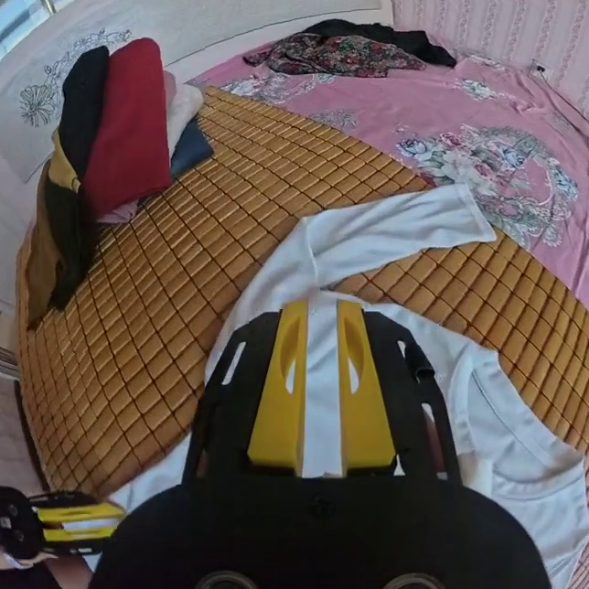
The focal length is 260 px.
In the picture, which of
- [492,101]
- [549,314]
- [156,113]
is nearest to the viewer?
[549,314]

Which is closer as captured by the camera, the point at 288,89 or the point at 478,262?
the point at 478,262

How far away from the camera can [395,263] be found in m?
0.266

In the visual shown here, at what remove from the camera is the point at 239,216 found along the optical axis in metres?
0.331

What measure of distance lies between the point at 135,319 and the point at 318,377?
0.239 metres

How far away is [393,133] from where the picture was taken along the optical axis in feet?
1.207

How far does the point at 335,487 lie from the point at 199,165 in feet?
1.565

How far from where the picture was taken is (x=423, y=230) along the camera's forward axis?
277 mm

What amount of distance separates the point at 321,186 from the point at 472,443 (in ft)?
1.137

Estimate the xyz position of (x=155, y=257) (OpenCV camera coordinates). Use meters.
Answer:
(-0.194, -0.052, 0.330)

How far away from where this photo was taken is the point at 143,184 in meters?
0.327

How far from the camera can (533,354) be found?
0.192 m

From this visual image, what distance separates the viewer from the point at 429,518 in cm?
3.5

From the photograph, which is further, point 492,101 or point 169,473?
point 492,101

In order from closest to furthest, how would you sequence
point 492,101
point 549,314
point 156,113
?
1. point 549,314
2. point 156,113
3. point 492,101

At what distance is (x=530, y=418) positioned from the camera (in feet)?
0.533

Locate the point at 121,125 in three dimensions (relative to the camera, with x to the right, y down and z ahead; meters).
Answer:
(-0.269, -0.253, 0.294)

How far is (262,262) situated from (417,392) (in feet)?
0.806

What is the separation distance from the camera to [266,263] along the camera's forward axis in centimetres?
28.5

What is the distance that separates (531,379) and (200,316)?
14.39 inches

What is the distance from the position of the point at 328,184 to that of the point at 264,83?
1.509 ft

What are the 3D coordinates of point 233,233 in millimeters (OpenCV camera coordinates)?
(-78, -77, 319)
